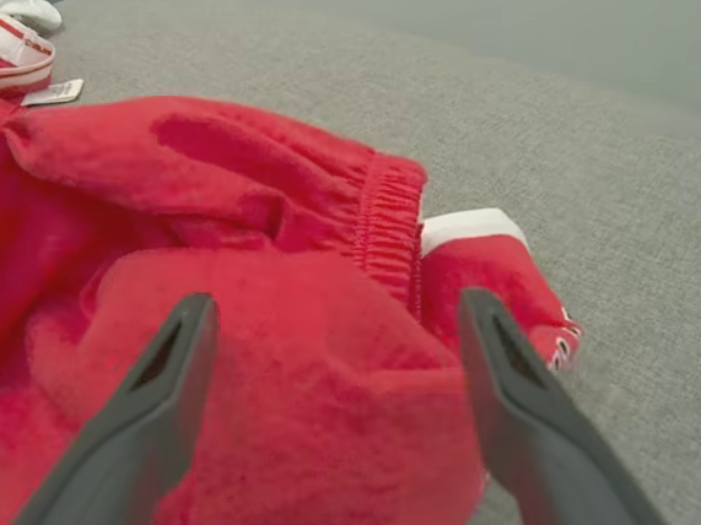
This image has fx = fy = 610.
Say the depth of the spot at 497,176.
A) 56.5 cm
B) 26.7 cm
B) 26.7 cm
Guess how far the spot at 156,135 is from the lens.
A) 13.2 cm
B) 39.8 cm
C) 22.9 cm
A) 13.2 cm
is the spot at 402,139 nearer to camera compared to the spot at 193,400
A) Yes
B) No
B) No
